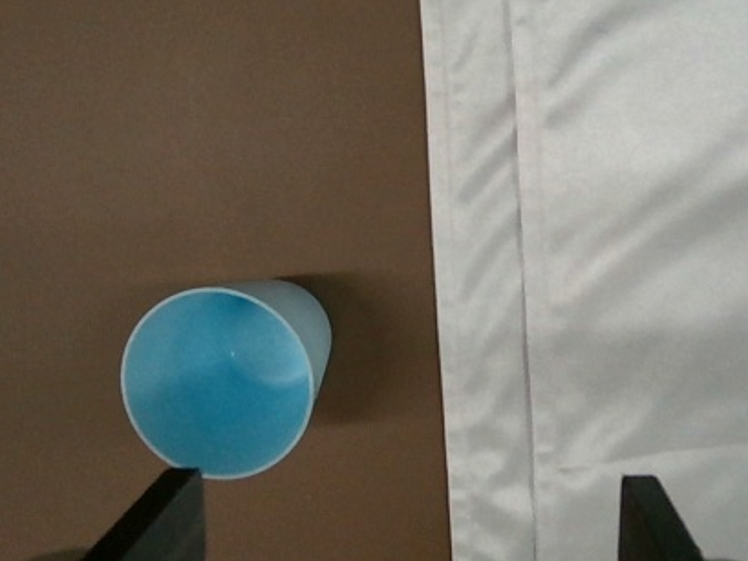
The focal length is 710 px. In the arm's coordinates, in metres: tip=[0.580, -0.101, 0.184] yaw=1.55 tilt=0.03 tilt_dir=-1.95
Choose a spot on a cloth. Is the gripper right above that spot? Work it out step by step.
Cloth: at (730, 46)
Spot straight below the gripper: (449, 334)
Offset right in the picture ≈ 0.135 m
Offset up in the picture ≈ 0.136 m
Picture right, in the arm's axes = (cos(yaw), sin(yaw)) = (cos(1.55), sin(1.55)) = (0.021, 1.000)
Picture up, in the arm's axes = (-sin(yaw), cos(yaw)) = (-1.000, 0.021)
Move = offset right · picture right + offset up · picture up = 0.135 · (0.021, 1.000) + 0.136 · (-1.000, 0.021) = (-0.133, 0.138) m
Goal = tip + move = (0.580, -0.101) + (-0.133, 0.138) = (0.447, 0.037) m
Distance to move = √((-0.133)² + 0.138²) = 0.192 m
Lined up (within 0.02 m)? 0.192 ≥ 0.02, so no
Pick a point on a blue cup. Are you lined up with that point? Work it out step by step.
Blue cup: at (222, 362)
Spot straight below the gripper: (449, 334)
Offset right in the picture ≈ -0.113 m
Offset up in the picture ≈ -0.012 m
Picture right, in the arm's axes = (cos(yaw), sin(yaw)) = (cos(1.55), sin(1.55)) = (0.021, 1.000)
Picture up, in the arm's axes = (-sin(yaw), cos(yaw)) = (-1.000, 0.021)
Move = offset right · picture right + offset up · picture up = -0.113 · (0.021, 1.000) + (-0.012) · (-1.000, 0.021) = (0.010, -0.113) m
Goal = tip + move = (0.580, -0.101) + (0.010, -0.113) = (0.590, -0.214) m
Distance to move = √(0.010² + (-0.113)²) = 0.113 m
Lined up (within 0.02 m)? 0.113 ≥ 0.02, so no
